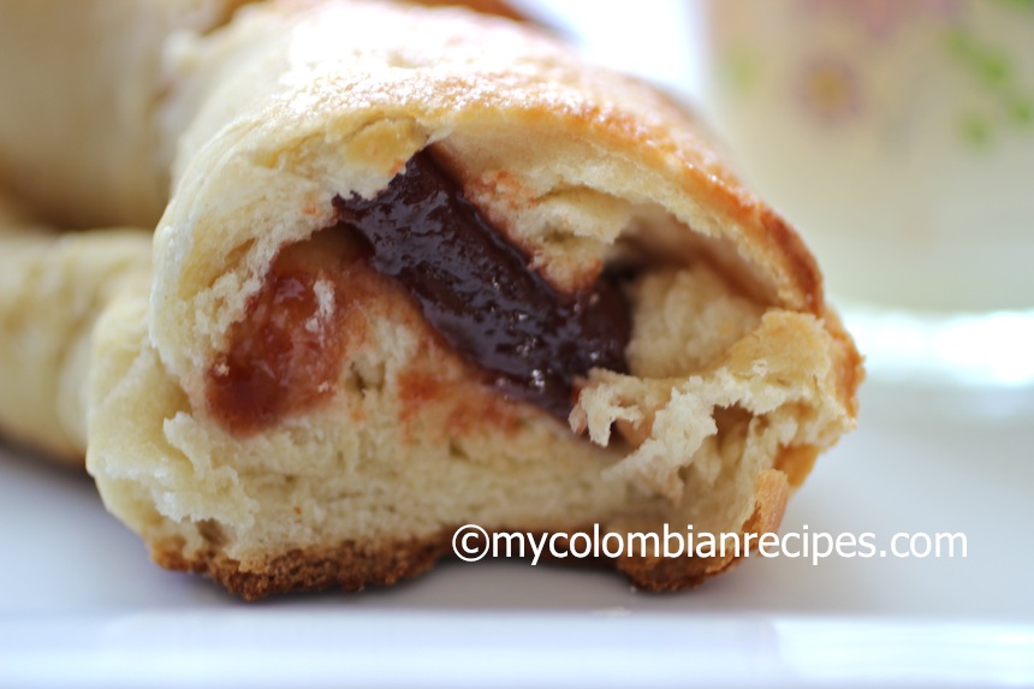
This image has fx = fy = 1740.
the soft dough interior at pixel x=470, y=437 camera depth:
0.14 m
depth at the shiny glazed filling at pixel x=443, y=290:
0.14 m
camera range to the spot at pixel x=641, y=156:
0.13 m
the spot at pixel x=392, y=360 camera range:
0.14 m
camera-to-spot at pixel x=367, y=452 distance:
0.14 m
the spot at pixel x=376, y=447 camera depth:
0.14 m
